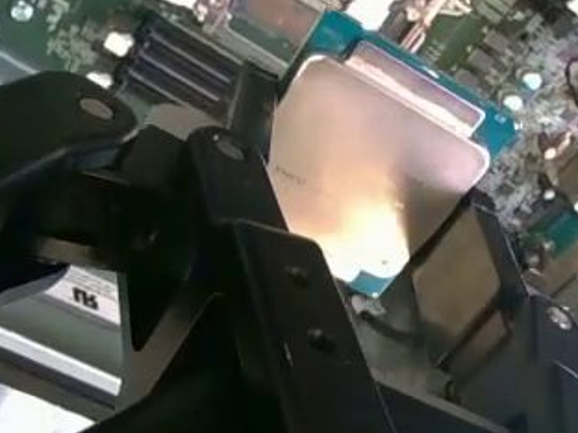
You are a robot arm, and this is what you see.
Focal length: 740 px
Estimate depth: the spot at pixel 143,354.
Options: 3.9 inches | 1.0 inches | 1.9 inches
3.9 inches
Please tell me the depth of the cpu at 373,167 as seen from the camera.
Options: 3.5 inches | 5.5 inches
5.5 inches
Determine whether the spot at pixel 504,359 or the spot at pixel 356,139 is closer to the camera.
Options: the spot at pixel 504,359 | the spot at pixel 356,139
the spot at pixel 504,359
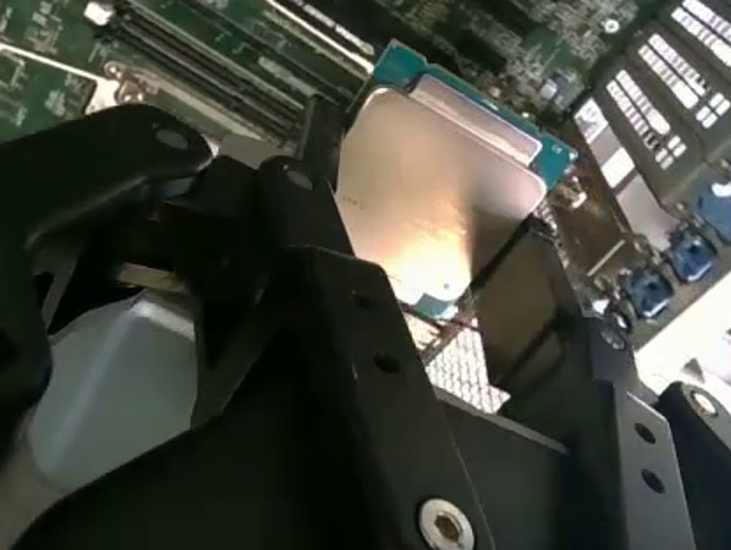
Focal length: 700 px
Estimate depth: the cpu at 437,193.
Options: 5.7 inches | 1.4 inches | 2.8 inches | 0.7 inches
5.7 inches
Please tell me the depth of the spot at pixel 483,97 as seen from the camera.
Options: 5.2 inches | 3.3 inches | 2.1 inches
5.2 inches
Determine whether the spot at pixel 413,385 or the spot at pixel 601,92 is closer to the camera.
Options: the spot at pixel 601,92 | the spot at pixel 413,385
the spot at pixel 413,385
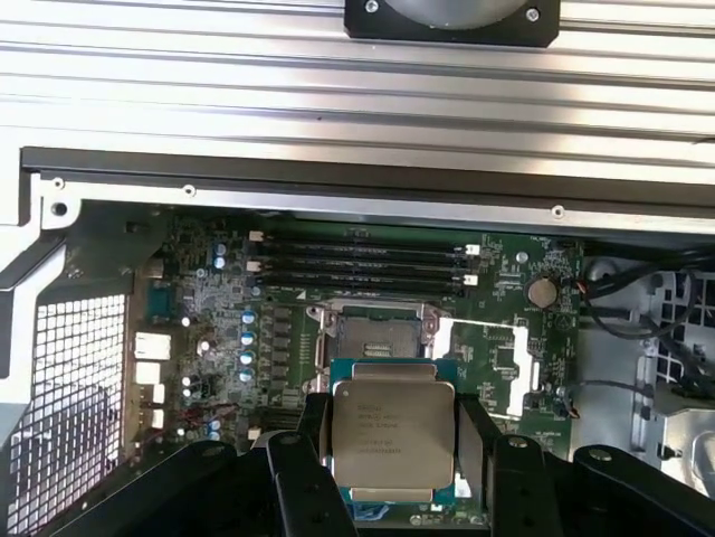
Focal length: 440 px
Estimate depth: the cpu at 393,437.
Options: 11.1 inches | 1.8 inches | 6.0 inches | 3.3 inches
6.0 inches
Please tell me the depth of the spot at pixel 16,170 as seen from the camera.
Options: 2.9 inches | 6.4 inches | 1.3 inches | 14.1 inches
6.4 inches
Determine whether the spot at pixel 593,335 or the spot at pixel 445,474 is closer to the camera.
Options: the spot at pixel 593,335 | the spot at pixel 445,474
the spot at pixel 445,474
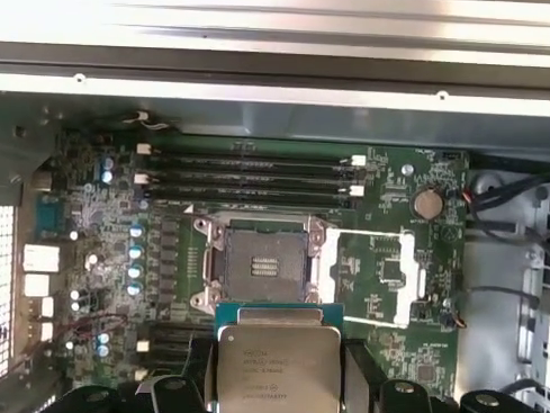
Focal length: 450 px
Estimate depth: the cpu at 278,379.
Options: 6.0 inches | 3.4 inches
6.0 inches
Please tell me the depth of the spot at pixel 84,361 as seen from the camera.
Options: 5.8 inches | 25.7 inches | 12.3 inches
12.3 inches
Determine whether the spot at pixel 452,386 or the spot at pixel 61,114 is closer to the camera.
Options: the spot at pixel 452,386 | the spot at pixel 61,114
the spot at pixel 61,114
